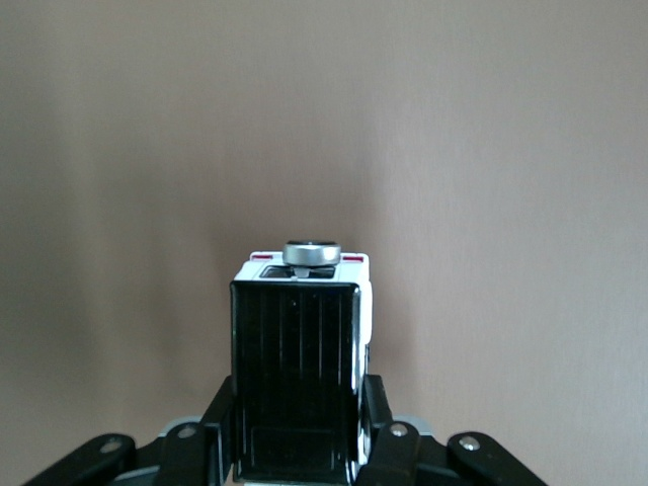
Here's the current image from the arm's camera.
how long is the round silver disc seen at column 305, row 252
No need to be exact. around 0.02 m
